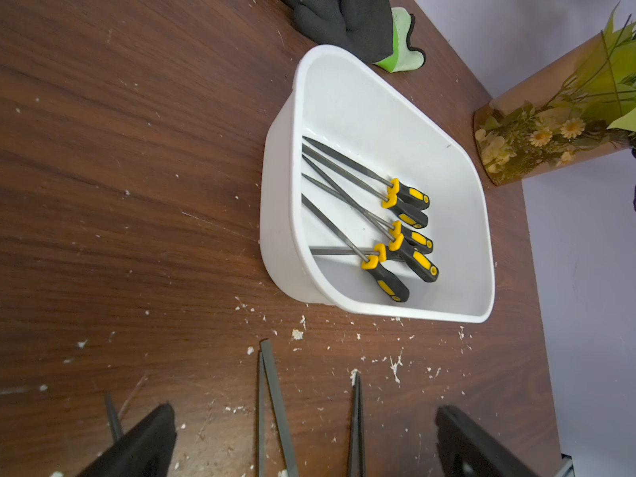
[INFO] the box at 354,187 vs point 442,54 closest: the box at 354,187
[INFO] point 264,65 vs point 295,224 closest: point 295,224
[INFO] point 344,224 vs point 423,94 closest: point 344,224
[INFO] point 584,249 vs point 462,439 closest: point 462,439
